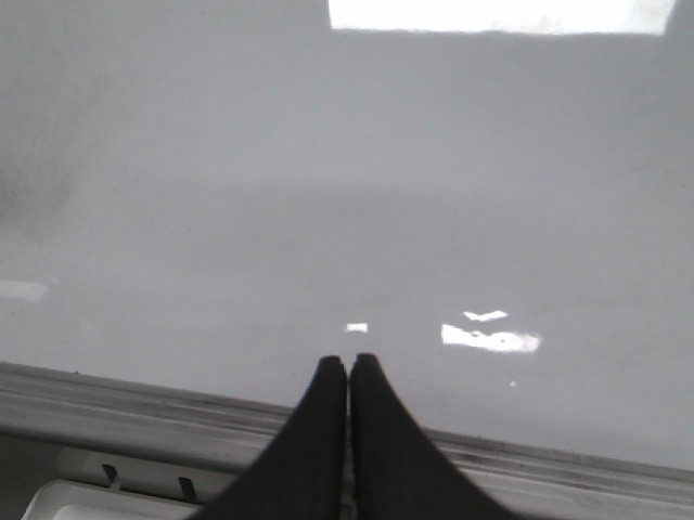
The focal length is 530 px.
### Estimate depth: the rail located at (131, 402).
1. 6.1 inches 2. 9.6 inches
1

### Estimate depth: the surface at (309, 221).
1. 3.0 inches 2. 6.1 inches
2

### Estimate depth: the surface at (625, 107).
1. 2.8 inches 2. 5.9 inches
2

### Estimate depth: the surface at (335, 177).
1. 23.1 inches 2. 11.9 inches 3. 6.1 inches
3

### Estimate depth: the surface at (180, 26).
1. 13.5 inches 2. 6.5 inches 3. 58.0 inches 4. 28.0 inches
2

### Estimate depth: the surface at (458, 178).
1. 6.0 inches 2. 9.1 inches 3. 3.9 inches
1

